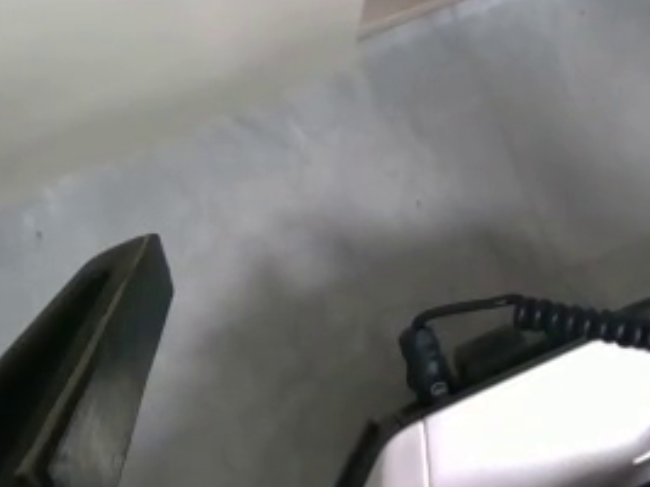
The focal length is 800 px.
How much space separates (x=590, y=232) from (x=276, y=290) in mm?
299

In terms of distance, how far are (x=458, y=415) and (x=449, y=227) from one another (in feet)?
0.93

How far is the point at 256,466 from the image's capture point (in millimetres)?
714

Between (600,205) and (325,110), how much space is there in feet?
0.89

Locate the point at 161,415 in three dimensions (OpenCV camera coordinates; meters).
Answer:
(-0.143, 0.153, 0.713)

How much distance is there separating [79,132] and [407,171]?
305 mm

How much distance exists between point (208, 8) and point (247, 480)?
17.35 inches

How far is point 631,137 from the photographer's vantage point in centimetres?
73.9

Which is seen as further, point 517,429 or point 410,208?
point 410,208

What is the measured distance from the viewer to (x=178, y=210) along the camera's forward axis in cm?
72.3

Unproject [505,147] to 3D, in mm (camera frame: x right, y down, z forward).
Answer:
(169, -90, 736)

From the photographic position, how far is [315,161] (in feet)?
2.40

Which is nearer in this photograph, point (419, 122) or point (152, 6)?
point (152, 6)

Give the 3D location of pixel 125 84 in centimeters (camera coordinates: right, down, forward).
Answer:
(-11.5, -9.3, 48.5)

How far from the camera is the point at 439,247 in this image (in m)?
0.73

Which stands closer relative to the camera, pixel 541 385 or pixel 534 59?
pixel 541 385

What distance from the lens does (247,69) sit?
21.76 inches

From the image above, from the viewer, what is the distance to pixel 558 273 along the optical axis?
0.73 meters

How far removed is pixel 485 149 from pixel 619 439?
33.3 cm

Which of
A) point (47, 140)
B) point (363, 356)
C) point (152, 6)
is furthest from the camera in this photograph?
point (363, 356)

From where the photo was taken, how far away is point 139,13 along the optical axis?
15.72 inches

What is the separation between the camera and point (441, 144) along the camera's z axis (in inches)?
28.92

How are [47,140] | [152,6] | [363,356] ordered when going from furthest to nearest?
[363,356], [47,140], [152,6]
